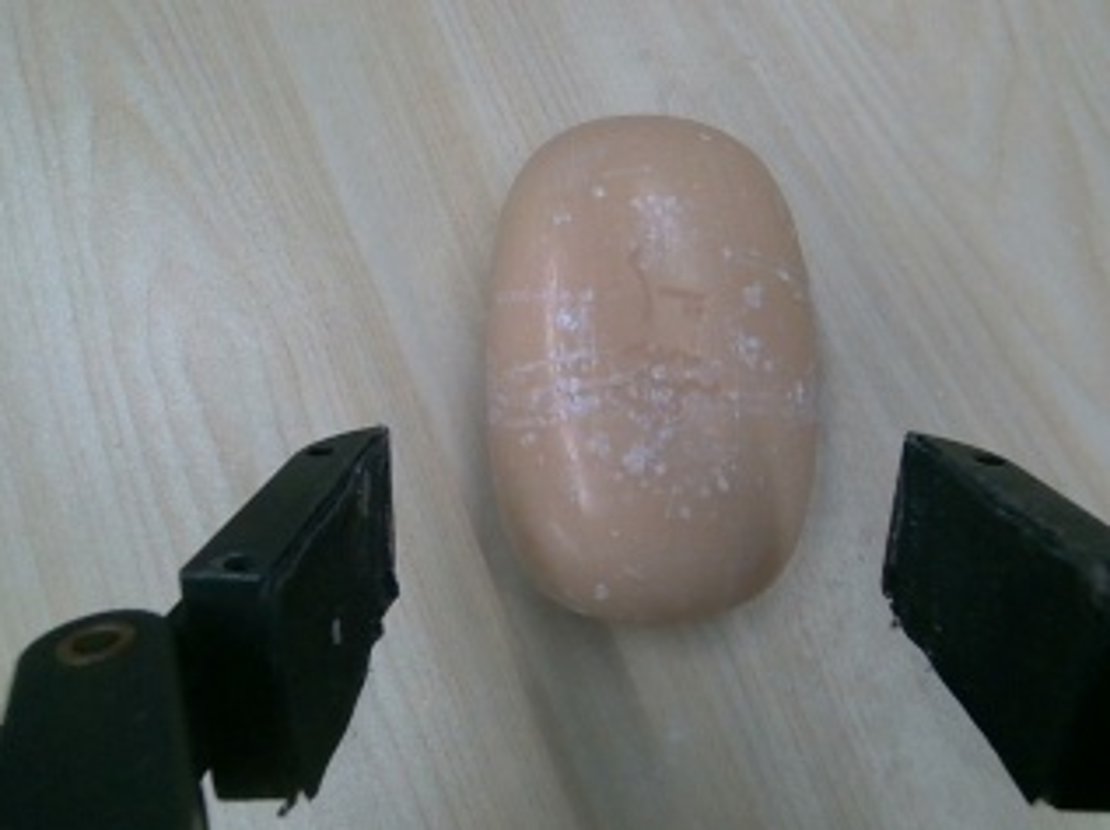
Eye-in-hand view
Prompt: Which one is closer up, the table at pixel x=89, y=211 or the oval soap at pixel x=649, y=358?
Response: the oval soap

Prompt: What's the biggest dimension of the oval soap at pixel x=649, y=358? A rough figure will do.
Response: about 90 mm

Prompt: Does a 23 mm opening suffice to grasp the oval soap at pixel x=649, y=358 across its width? (yes/no)
Response: no

